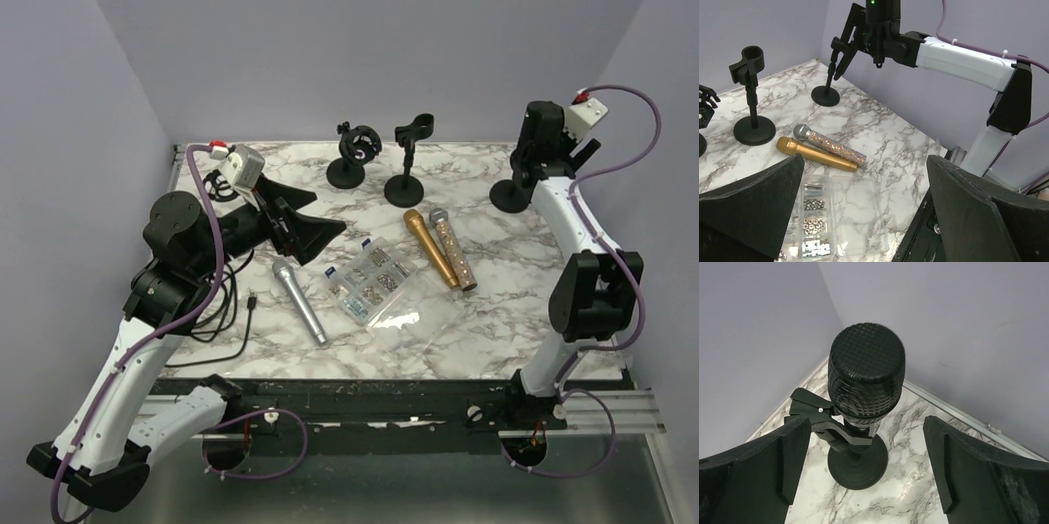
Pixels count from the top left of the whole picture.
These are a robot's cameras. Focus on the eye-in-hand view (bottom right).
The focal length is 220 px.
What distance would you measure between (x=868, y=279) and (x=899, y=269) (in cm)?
6.6

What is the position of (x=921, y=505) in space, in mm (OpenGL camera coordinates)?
(75, -181, -346)

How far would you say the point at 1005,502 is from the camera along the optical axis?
2.37 inches

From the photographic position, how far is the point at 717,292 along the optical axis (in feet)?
0.93

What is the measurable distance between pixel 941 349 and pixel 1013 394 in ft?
0.42

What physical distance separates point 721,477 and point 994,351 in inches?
12.22

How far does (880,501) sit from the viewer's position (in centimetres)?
35.6

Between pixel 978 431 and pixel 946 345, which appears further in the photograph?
pixel 978 431

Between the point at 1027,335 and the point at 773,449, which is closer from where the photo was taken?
the point at 773,449

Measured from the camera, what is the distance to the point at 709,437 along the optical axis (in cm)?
38.0

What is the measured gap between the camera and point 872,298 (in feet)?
1.17

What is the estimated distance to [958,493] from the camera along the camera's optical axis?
9.2 cm

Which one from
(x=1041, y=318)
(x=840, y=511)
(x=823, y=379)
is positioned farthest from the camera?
(x=823, y=379)

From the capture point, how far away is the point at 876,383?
97 millimetres

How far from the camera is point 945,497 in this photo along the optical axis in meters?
0.11

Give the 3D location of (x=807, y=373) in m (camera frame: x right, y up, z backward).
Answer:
(-0.157, 0.048, -0.496)

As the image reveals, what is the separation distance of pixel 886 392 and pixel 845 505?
323 mm
